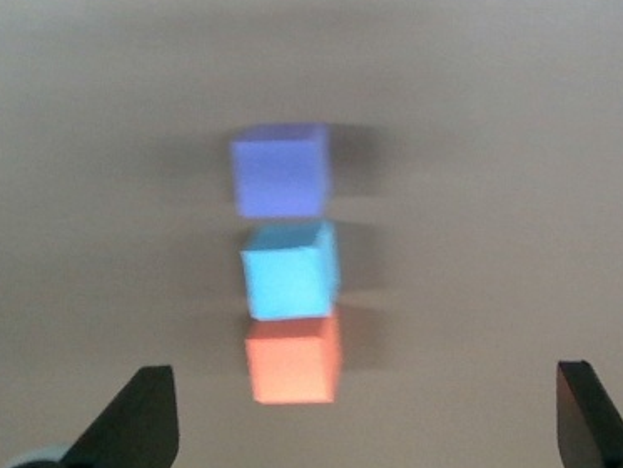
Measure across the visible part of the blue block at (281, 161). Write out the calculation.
True size ≈ 7.4 cm
Edge pixels: (280, 124), (283, 216)
Size in pixels = √((283 − 280)² + (216 − 124)²) = 92 px
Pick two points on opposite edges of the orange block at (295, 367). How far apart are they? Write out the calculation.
True size ≈ 6.8 cm
Edge pixels: (290, 319), (299, 401)
Size in pixels = √((299 − 290)² + (401 − 319)²) = 82 px
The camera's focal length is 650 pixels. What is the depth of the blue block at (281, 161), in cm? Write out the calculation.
Depth = focal length × true size / size in pixels = 650 × 7.4 / 92 = 52.3 cm
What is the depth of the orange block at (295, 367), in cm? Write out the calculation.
Depth = focal length × true size / size in pixels = 650 × 6.8 / 82 = 53.9 cm
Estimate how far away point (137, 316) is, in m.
0.594
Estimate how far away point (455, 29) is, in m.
0.513
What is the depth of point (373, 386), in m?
0.603
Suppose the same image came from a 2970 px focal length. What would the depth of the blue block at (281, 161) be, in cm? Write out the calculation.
Depth = focal length × true size / size in pixels = 2970 × 7.4 / 92 = 238.9 cm
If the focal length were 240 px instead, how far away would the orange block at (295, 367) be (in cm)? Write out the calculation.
Depth = focal length × true size / size in pixels = 240 × 6.8 / 82 = 19.9 cm
